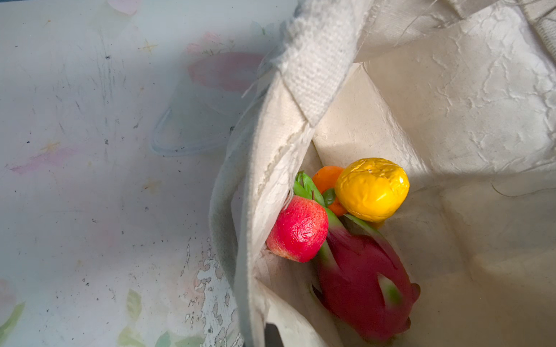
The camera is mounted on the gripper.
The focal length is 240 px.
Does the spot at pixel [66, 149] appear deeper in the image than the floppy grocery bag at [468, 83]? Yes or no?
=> yes
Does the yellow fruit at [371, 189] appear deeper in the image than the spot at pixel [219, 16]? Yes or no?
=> no
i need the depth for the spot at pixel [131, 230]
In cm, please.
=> The range from the camera to the spot at pixel [131, 230] is 28.1 centimetres.
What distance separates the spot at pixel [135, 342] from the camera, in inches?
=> The distance from the camera to the spot at pixel [135, 342] is 9.5 inches.
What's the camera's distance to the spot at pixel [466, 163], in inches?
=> In camera coordinates, the spot at pixel [466, 163] has a depth of 9.9 inches.
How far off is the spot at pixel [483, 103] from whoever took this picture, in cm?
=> From the viewpoint of this photo, the spot at pixel [483, 103] is 21.3 centimetres away.
